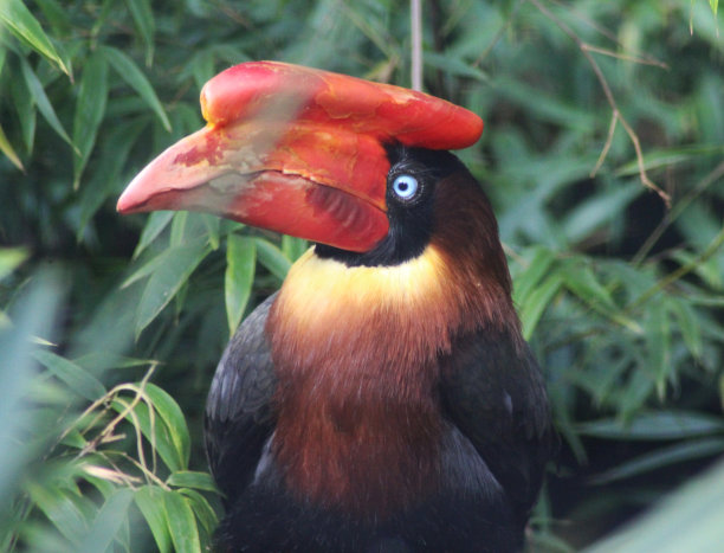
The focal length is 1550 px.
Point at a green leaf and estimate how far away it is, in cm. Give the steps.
Position in the image: (89, 110)
Opposite edges: (76, 187), (98, 52)
Apparent size = √((98 - 76)² + (187 - 52)²) = 137 px
Physical size ≈ 7.8 cm
Depth = focal length · physical size / apparent size = 1550 · 7.8 / 137 = 88.2 cm
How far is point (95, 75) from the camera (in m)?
0.890
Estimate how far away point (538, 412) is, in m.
0.825
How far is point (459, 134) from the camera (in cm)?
75.4
